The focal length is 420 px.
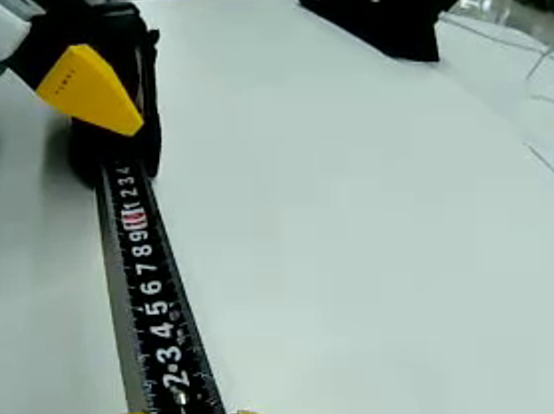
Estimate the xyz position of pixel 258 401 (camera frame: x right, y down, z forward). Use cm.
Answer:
(-0.5, 7.0, 14.2)

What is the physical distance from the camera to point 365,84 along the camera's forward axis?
0.368m

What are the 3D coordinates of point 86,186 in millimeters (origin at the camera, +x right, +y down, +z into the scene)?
(-104, -12, 216)

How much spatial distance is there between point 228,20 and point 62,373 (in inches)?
17.72

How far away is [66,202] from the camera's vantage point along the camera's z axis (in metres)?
0.204

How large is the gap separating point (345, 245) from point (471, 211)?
0.322 ft

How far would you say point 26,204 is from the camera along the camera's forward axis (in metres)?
0.198

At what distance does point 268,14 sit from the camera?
20.23 inches

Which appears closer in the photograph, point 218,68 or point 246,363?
point 246,363

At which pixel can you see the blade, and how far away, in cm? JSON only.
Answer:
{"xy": [154, 333], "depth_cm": 12.9}

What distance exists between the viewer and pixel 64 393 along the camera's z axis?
0.129 meters

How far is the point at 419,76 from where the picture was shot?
1.343 ft

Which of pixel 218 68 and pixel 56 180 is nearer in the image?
pixel 56 180

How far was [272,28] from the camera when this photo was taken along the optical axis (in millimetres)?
463

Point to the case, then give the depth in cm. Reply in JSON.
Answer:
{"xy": [138, 150], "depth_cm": 20.7}

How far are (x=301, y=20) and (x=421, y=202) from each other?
354mm

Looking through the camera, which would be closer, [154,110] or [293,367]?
[293,367]

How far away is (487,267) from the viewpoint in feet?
0.699

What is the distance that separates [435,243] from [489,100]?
0.859ft
